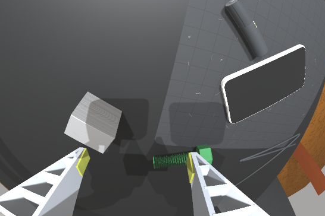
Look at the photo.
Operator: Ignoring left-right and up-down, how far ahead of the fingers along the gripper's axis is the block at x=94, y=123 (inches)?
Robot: 1.8
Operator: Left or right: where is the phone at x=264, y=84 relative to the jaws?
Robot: right
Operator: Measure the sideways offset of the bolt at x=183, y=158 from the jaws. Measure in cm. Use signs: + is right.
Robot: +5.2
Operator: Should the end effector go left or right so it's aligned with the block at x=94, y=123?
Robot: left
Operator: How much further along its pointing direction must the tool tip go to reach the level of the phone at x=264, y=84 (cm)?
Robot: 8.3
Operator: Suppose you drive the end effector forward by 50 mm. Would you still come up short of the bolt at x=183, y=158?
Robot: yes
